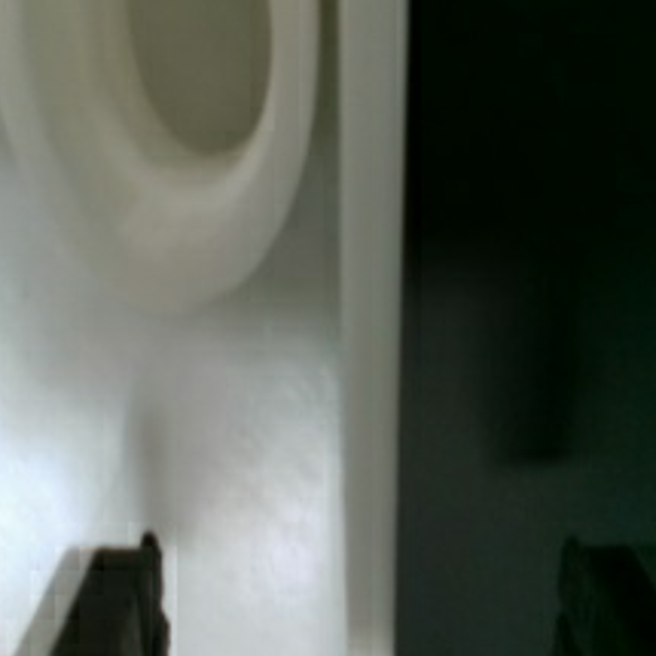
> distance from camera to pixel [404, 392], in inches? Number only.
3.6
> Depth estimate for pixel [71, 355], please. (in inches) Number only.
3.5
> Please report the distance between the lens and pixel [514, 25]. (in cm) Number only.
7.7
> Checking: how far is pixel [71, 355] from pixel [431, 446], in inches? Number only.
2.7
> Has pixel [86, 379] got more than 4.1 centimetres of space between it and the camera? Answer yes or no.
Yes
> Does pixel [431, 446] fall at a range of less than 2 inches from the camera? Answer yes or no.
No
